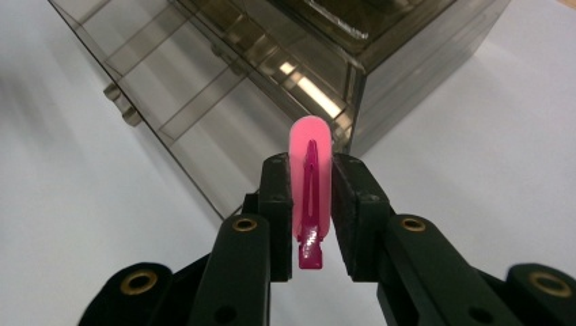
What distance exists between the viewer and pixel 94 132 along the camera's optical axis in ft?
0.769

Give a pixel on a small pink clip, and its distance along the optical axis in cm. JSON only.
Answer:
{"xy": [311, 189], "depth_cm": 9.1}

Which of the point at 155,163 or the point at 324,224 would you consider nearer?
the point at 324,224

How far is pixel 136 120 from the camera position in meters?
0.175

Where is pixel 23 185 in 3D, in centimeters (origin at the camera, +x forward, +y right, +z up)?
(22.4, -20.2, -1.7)

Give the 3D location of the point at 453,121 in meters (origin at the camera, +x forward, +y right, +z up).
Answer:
(0.199, 0.112, 0.028)

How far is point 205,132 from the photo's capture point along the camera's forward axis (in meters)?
0.221

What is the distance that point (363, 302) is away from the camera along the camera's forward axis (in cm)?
16.7

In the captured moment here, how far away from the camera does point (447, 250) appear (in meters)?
0.062

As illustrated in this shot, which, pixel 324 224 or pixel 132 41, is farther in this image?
pixel 132 41

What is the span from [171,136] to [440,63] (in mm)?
187

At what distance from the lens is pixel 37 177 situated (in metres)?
0.225

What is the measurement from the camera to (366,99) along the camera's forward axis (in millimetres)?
120

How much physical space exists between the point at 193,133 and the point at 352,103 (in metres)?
0.139

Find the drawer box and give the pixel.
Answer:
(272, 75)

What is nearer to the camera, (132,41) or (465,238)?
(465,238)

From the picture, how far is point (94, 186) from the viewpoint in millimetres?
216

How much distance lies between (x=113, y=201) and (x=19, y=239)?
0.071 metres

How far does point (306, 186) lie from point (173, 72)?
0.204 metres
